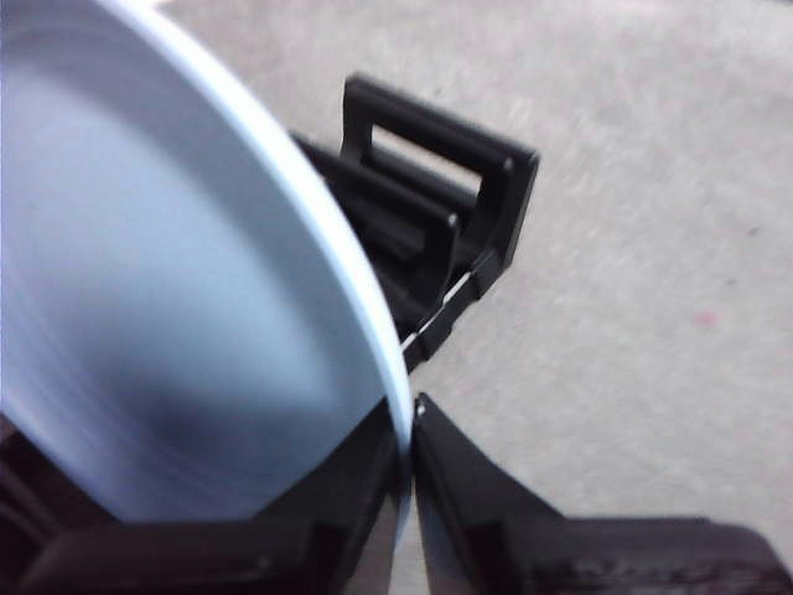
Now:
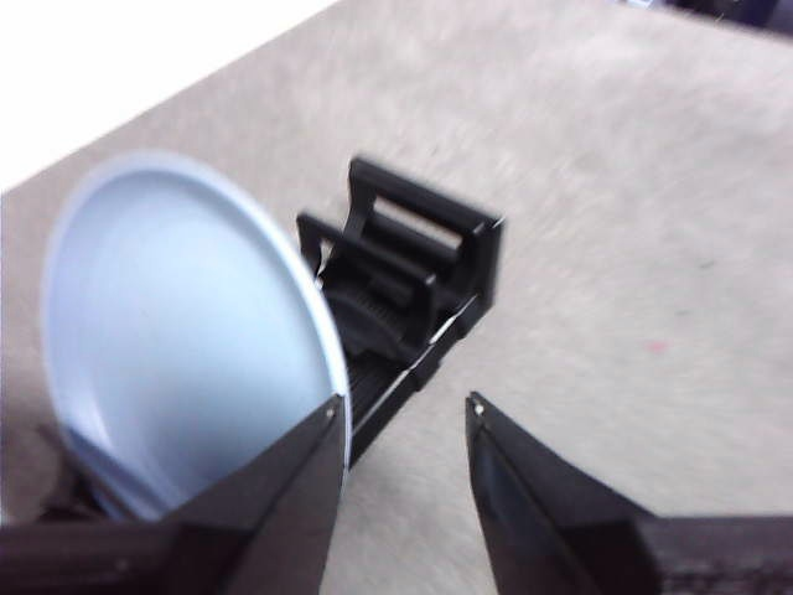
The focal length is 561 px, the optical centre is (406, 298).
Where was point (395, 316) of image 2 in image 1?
[398, 270]
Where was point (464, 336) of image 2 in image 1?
[479, 298]
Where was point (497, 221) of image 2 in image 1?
[531, 155]
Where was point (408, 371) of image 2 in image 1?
[415, 335]
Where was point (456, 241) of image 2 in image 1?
[475, 182]
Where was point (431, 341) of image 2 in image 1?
[443, 301]
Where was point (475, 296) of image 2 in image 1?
[494, 251]
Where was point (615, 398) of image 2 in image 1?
[662, 377]
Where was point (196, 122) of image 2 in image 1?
hidden
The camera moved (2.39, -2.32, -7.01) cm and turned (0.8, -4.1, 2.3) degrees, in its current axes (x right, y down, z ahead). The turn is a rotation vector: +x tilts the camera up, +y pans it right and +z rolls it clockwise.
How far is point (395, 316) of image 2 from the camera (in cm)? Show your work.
Match in image 1: (398, 270)
Lens distortion: small
Without the rotation = (398, 270) rotated by (-0.8, 4.1, -2.3) degrees = (437, 277)
Disparity in x = 437 - 395 = 42 px
Pixels from centre = 437 - 406 = 31 px
Depth = (focal length × move right - pixels from centre × move ahead) / disparity = (561 × 2.39 - 31 × (-7.01)) / 42 = (1340.79 - (-217.31)) / 42 = 1558.1 / 42 = 37.1 cm
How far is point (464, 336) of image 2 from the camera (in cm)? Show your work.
Match in image 1: (479, 298)
Lens distortion: small
Without the rotation = (479, 298) rotated by (-0.8, 4.1, -2.3) degrees = (520, 302)
Disparity in x = 520 - 464 = 56 px
Pixels from centre = 520 - 406 = 114 px
Depth = (focal length × move right - pixels from centre × move ahead) / disparity = (561 × 2.39 - 114 × (-7.01)) / 56 = (1340.79 - (-799.14)) / 56 = 2139.93 / 56 = 38.2 cm
